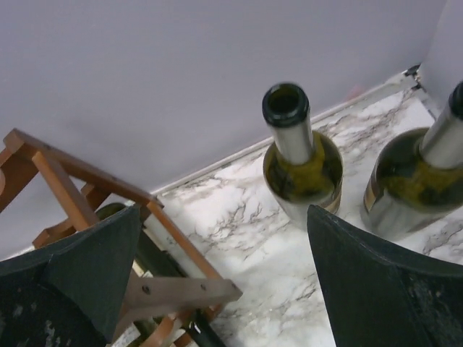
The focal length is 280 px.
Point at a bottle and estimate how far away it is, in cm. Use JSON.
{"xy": [302, 162], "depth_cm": 22.4}
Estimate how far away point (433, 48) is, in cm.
41.9
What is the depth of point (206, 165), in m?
0.510
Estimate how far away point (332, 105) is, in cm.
47.3
